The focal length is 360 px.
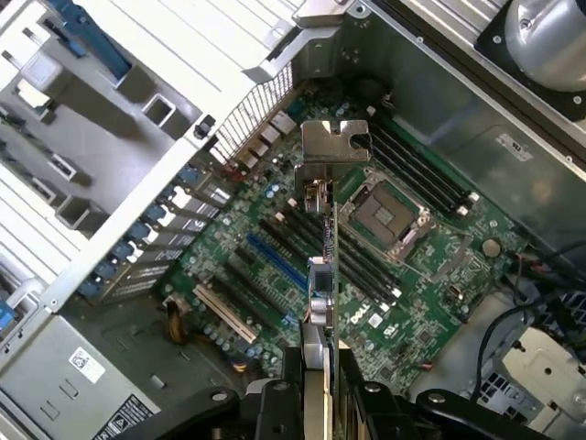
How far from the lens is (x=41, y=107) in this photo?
433 mm

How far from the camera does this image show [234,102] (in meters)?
0.264

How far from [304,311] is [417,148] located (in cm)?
22.2

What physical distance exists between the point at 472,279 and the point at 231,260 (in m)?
0.268

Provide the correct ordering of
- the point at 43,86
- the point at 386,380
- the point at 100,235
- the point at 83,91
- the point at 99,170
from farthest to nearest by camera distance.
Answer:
the point at 99,170, the point at 386,380, the point at 83,91, the point at 43,86, the point at 100,235

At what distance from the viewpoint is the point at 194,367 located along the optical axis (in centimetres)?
34.1

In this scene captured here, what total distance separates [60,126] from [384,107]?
39.0 centimetres

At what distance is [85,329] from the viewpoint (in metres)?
0.266

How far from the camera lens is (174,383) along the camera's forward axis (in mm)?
293

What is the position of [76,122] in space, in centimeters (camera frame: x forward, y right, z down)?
(44.0, -26.7, -12.6)

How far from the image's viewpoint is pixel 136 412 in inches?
9.92

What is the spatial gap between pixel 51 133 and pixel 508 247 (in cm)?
55.6

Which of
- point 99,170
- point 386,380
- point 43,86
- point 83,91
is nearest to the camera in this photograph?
point 43,86

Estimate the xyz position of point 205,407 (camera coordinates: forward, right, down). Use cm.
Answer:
(8.7, -2.1, 4.5)

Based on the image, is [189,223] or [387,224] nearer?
[189,223]

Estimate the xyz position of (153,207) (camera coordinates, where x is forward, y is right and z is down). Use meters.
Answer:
(0.288, -0.111, -0.013)

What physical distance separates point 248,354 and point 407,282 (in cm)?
19.1

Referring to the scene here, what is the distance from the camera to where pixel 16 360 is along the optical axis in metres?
0.257

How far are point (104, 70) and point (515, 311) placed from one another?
507 millimetres

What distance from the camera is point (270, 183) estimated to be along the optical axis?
1.350ft

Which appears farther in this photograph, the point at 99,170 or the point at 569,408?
the point at 99,170

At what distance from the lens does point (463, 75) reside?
26.2cm

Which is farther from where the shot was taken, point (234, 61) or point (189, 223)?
point (234, 61)
